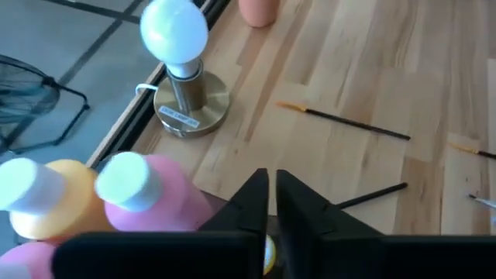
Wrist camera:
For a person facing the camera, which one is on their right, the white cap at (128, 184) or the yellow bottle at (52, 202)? the yellow bottle
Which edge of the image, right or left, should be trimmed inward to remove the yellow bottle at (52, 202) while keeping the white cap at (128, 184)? left
